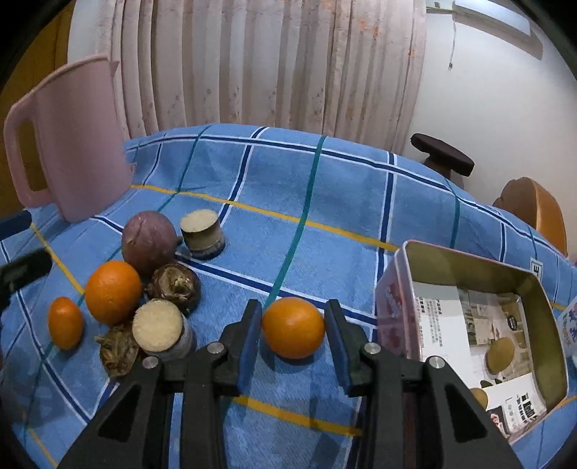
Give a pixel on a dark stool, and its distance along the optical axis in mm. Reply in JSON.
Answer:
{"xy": [444, 159], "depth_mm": 1339}

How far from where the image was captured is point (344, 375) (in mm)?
68

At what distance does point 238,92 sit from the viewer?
80.6cm

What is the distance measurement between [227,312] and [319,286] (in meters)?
0.070

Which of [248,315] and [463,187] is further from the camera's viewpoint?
[463,187]

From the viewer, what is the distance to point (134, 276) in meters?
0.120

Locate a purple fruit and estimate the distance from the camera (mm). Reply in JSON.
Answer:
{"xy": [149, 242], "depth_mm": 130}

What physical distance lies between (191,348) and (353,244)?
15.6 cm

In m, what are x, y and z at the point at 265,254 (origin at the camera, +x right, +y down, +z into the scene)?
(-0.020, 0.005, 0.182)

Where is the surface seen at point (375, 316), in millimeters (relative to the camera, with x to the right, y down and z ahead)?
(63, 50, 149)

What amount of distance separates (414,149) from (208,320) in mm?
2512

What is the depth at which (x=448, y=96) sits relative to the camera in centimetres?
134.2

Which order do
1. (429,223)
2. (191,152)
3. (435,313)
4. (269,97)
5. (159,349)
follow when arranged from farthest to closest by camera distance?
(269,97), (191,152), (429,223), (435,313), (159,349)

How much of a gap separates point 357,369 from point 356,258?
128mm

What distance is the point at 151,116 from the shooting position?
60.0 centimetres

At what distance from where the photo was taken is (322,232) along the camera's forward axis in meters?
0.202

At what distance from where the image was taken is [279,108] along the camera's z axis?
97.6cm

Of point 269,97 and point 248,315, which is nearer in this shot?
point 248,315

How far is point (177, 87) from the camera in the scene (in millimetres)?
594

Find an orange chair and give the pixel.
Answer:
[534,213]

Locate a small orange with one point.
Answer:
(66, 327)

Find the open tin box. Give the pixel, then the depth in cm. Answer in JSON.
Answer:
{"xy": [470, 285], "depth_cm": 15.8}
